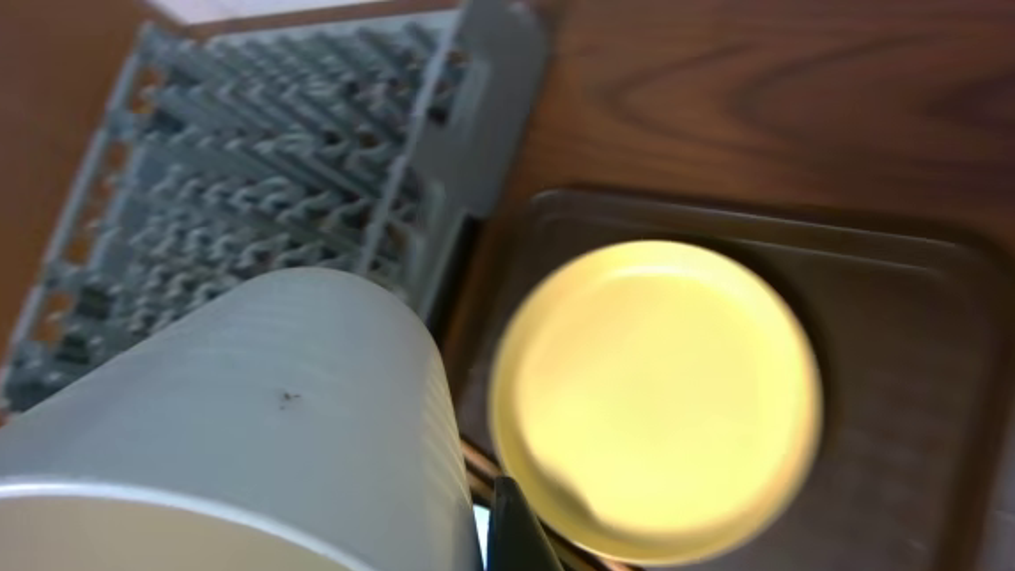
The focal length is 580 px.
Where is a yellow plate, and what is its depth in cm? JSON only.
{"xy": [656, 389], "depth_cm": 34.3}
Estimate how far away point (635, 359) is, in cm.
35.4
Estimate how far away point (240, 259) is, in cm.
57.1
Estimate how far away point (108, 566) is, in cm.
9.9
